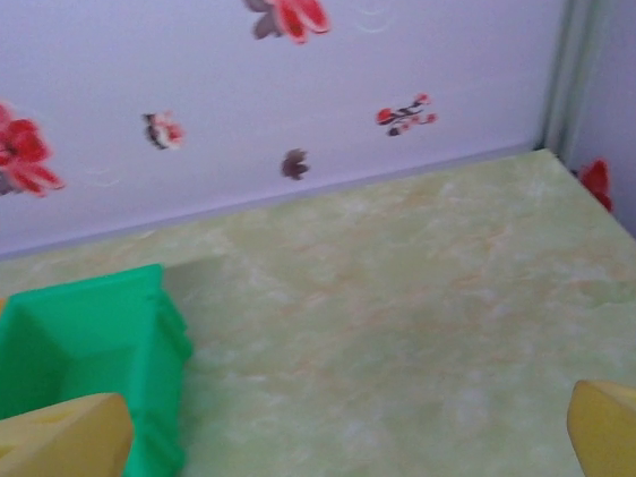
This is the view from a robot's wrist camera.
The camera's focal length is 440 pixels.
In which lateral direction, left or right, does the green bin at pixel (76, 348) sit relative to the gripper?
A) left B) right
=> A
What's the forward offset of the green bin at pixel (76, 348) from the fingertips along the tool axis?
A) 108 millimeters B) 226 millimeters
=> B
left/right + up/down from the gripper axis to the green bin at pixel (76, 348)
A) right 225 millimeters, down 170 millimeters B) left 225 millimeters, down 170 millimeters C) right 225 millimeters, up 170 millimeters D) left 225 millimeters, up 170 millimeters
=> B
